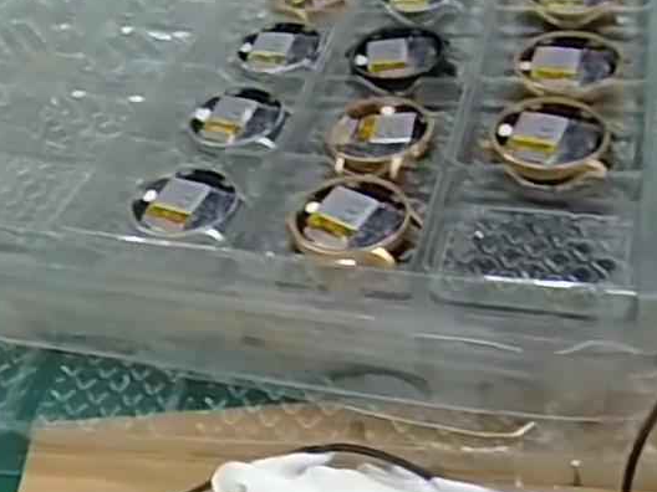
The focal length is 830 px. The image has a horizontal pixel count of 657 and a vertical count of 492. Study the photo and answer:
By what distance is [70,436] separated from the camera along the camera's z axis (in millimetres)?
337

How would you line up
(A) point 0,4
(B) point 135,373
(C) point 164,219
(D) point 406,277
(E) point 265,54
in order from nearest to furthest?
1. (D) point 406,277
2. (C) point 164,219
3. (B) point 135,373
4. (E) point 265,54
5. (A) point 0,4

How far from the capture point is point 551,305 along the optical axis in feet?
0.916

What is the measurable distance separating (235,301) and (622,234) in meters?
0.141

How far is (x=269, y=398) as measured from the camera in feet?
1.111

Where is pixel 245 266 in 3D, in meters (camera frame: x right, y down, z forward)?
(-0.030, 0.008, 0.303)

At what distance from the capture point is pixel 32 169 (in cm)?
36.4

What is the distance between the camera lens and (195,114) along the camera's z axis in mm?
371

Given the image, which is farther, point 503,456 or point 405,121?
point 405,121

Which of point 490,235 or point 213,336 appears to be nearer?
point 490,235

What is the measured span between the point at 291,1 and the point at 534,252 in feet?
0.688

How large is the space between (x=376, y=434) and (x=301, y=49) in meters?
0.191

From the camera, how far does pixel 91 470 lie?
12.79 inches

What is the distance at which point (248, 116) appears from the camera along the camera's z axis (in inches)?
14.49

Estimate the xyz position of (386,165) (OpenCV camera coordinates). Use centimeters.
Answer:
(2.3, -3.2, 33.1)

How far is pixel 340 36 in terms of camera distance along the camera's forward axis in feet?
1.311

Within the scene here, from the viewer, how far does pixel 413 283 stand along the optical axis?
28.9cm

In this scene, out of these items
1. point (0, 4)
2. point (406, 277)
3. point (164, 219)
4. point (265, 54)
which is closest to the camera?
point (406, 277)

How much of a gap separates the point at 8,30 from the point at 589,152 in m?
0.318

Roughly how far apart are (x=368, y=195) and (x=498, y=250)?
0.053 metres

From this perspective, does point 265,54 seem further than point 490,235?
Yes

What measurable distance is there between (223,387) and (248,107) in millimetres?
125

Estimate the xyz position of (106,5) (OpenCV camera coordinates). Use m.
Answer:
(-0.124, -0.135, 0.457)
